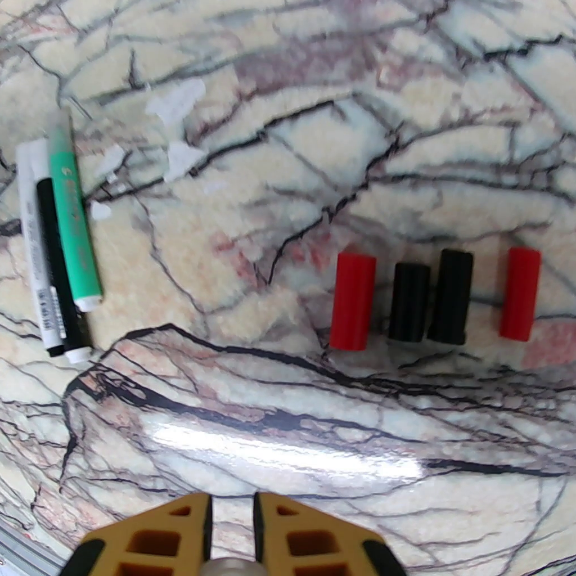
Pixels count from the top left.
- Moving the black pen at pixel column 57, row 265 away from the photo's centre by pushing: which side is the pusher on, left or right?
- Right
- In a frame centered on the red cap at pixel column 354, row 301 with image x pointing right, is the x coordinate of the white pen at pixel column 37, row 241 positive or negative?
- Negative
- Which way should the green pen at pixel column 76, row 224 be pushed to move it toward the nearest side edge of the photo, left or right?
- Left
